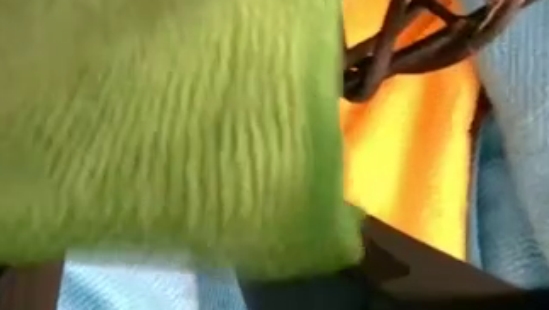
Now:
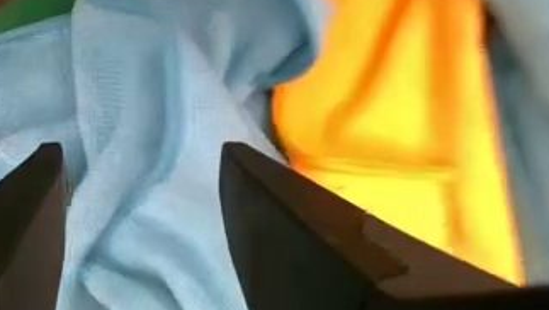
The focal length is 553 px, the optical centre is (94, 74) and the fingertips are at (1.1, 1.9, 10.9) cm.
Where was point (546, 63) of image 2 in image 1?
[529, 183]
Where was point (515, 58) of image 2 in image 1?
[501, 149]
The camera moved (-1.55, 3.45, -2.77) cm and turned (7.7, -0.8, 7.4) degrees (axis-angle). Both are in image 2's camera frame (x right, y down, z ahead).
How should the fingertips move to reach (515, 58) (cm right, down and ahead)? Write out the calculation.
In image 1: (501, 149)
Lens distortion: small
With the camera's turn undone = (501, 149) rotated by (-7.7, 0.8, -7.4) degrees = (533, 171)
Disparity in y = 171 - 58 = 113 px
Pixels from centre = 171 - 74 = 97 px
Depth = (focal length * move down - pixels from centre * move ahead) / disparity = (553 * 3.45 - 97 * (-2.77)) / 113 = (1907.85 - (-268.69)) / 113 = 2176.54 / 113 = 19.3 cm
Right of the camera: about 14.9 cm
Down from the camera: about -0.5 cm
Offset = (right, down, depth) - fingertips = (14.9, -0.5, 19.3) - (1.1, 1.9, 10.9) = (13.8, -2.4, 8.4) cm
Would the fingertips close on that exact spot? no
